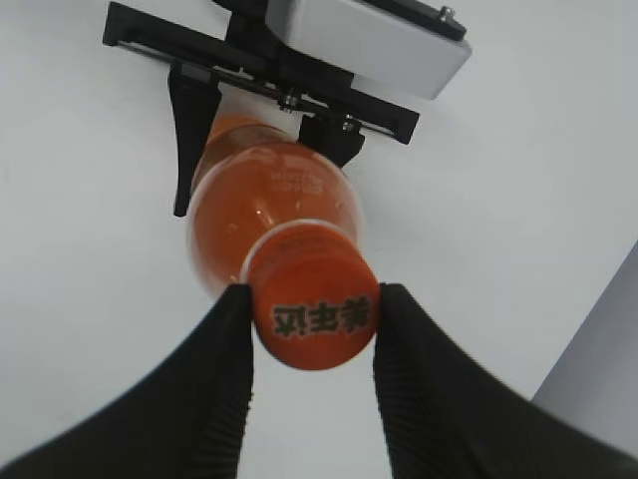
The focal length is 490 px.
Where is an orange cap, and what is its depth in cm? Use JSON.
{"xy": [315, 288], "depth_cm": 10.7}
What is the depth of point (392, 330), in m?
0.100
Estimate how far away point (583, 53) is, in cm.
38.3
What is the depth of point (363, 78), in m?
0.338
